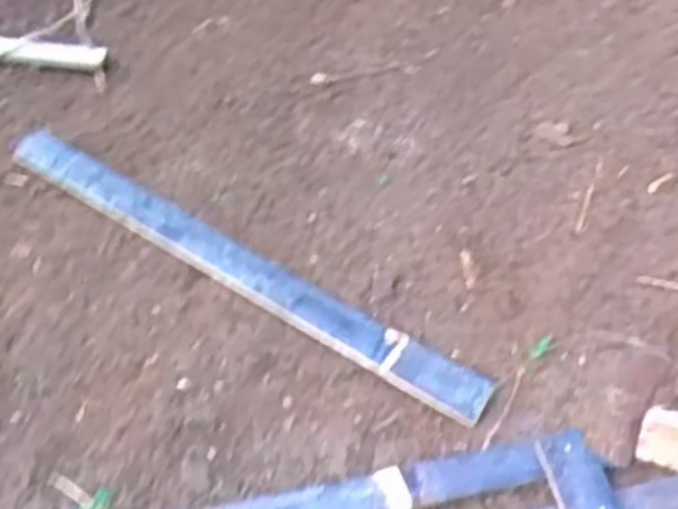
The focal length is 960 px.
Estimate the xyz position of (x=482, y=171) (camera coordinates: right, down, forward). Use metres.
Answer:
(0.130, -0.075, 0.868)

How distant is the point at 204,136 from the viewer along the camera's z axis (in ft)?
2.99

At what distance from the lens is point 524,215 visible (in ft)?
2.73

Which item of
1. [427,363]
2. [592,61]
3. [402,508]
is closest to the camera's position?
[402,508]

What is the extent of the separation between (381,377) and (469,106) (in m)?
0.33

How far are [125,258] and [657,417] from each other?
0.45 m

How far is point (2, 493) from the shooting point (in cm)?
65.2

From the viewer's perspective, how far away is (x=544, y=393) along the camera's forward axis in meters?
0.70

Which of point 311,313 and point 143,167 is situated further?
point 143,167

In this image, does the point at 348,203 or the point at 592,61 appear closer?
the point at 348,203

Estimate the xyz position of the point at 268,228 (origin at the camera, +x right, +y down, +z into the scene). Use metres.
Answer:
(-0.060, -0.022, 0.823)

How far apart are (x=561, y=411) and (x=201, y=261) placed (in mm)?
311

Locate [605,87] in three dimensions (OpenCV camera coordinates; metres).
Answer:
(0.266, -0.167, 0.954)

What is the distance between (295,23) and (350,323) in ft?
1.46

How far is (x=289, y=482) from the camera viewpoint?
659 millimetres

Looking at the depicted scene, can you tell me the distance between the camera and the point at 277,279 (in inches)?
30.23

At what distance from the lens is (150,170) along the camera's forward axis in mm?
873

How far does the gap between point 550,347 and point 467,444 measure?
10.9 centimetres

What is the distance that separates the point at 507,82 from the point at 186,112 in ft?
1.05

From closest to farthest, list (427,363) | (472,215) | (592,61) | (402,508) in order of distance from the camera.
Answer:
(402,508)
(427,363)
(472,215)
(592,61)

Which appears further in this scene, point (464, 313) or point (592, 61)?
point (592, 61)

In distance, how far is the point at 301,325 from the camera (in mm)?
750

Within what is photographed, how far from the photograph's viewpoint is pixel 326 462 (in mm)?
677
